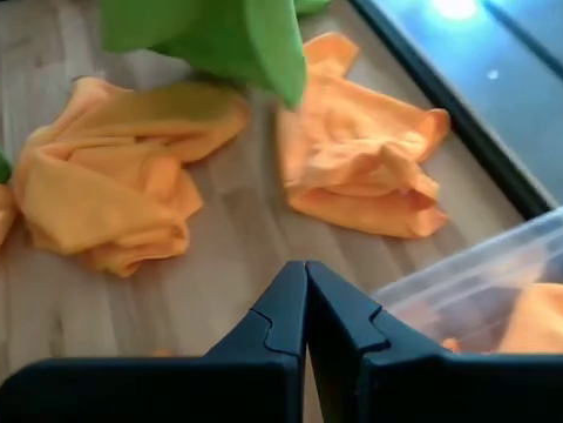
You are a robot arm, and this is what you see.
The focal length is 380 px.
Which is at a greater distance from the camera, the point at [99, 158] or the point at [219, 81]? the point at [219, 81]
In terms of distance from the camera, does the point at [56, 246] exceed the point at [455, 228]? (Y/N) N
Give the 3D distance separating the point at [99, 158] and the point at [341, 239]. No need to be exact. Spell it out. twenty-five centimetres
How far does the point at [391, 190] lie from the point of view of this shot? No need to be exact. Spell it out. thirty-seven centimetres
Given 21 centimetres, is the point at [277, 227] nearer the camera than that? (Y/N) N
At what distance from the camera does the point at [341, 239] appear? No need to be exact. Spell it out. thirty-eight centimetres
